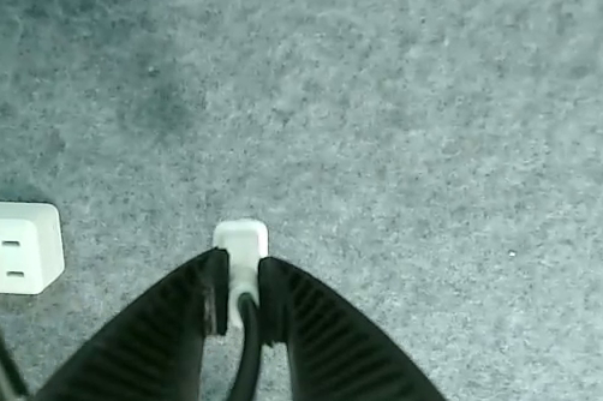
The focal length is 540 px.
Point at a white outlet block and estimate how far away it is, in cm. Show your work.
Location: (7, 243)
Edges: (1, 202), (1, 292)
Apparent size = 292 - 202 = 90 px
True size ~ 3.3 cm
Depth = focal length * true size / apparent size = 540 * 3.3 / 90 = 19.8 cm
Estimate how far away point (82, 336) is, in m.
0.223
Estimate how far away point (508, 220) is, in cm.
21.2
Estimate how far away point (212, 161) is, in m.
0.203
